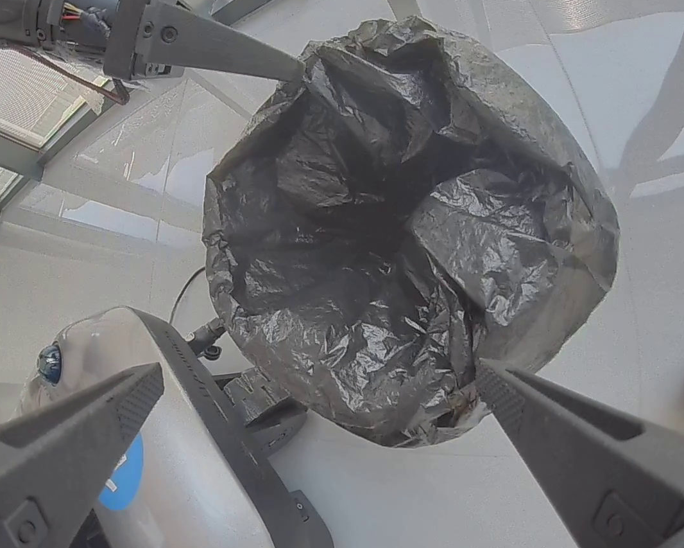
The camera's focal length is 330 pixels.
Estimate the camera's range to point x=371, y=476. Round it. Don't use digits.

Sixteen inches.

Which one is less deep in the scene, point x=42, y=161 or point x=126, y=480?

Point x=126, y=480.

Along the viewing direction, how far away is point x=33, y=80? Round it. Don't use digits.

Thirty-two inches.

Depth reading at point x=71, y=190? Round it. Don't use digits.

Thirty-nine inches.

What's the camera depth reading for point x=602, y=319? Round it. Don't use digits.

Twelve inches.

